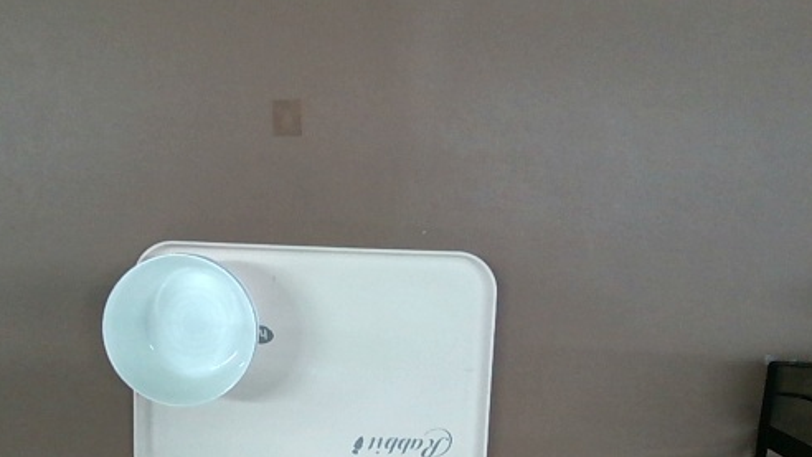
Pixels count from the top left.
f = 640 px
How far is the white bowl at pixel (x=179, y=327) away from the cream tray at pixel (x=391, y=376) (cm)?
18.7 cm
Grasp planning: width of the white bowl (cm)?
12.0 cm
